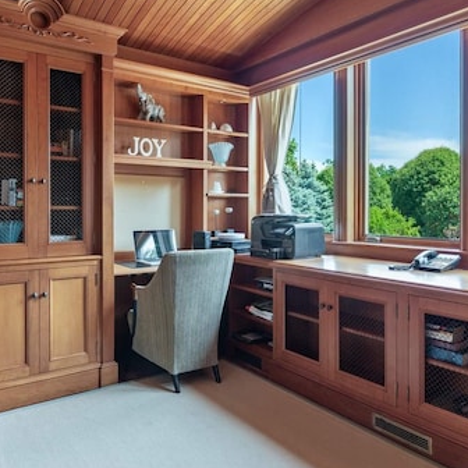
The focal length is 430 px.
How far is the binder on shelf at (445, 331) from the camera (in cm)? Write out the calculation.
Edges: (425, 332), (464, 334)
Real size ≈ 20.0 cm
Size in pixels = √((464 - 425)² + (334 - 332)²) = 39 px
Depth = focal length · real size / size in pixels = 430 · 20.0 / 39 = 220.5 cm
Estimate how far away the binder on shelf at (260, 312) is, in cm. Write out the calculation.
Edges: (244, 308), (272, 308)
Real size ≈ 22.3 cm
Size in pixels = 272 - 244 = 28 px
Depth = focal length · real size / size in pixels = 430 · 22.3 / 28 = 342.5 cm
